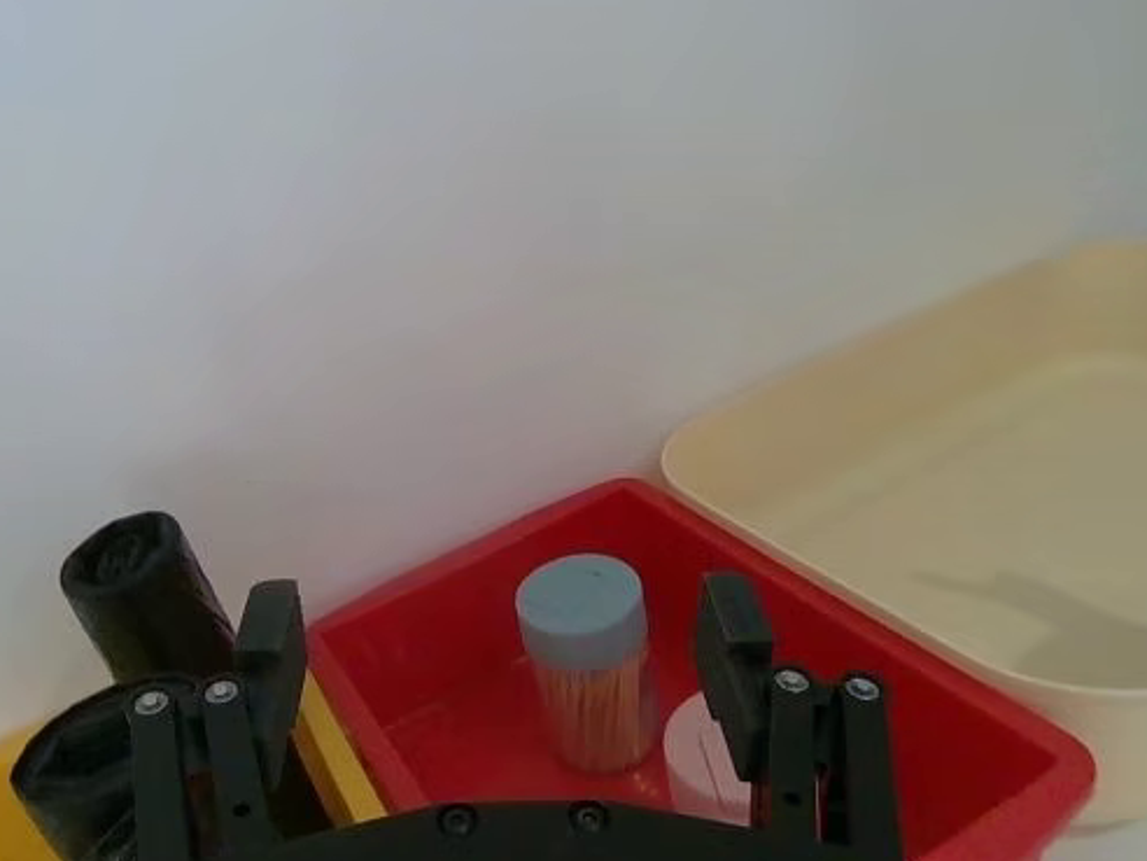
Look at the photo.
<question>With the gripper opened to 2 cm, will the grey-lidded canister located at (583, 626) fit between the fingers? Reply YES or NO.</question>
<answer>NO</answer>
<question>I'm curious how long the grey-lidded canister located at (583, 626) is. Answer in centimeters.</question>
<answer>Estimated 9.1 cm.</answer>
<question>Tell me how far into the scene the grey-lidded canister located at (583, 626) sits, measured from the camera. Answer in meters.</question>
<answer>Maybe 0.353 m.</answer>
